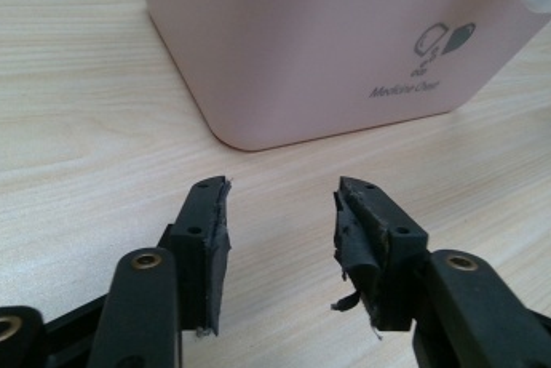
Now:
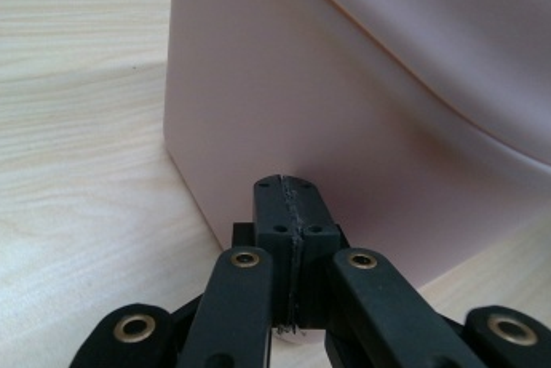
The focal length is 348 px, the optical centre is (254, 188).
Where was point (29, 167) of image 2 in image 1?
[108, 76]
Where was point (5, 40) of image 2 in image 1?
out of view
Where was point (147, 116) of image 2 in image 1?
hidden
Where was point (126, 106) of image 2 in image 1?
hidden
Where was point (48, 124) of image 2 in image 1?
[120, 42]
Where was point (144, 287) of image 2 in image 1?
hidden
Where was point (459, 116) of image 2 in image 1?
out of view
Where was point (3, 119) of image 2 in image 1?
[80, 35]
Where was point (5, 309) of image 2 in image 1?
[101, 188]
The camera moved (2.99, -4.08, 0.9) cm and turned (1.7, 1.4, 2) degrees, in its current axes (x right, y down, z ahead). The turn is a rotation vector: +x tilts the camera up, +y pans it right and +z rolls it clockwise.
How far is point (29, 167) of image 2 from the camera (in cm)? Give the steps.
In image 1: (108, 76)
Lens distortion: small
With the camera's turn undone = (108, 76) rotated by (-1.7, -1.4, -2) degrees = (96, 91)
Disparity in y = 91 - 167 = -76 px
Pixels from centre = 91 - 188 = -97 px
Depth = (focal length * move down - pixels from centre * move ahead) / disparity = (348 * (-4.08) - (-97) * 0.9) / (-76) = (-1419.84 - (-87.3)) / (-76) = -1332.54 / (-76) = 17.5 cm
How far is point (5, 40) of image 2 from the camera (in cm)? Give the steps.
In image 1: out of view, so can't triangulate
Depth ≈ 23.0 cm
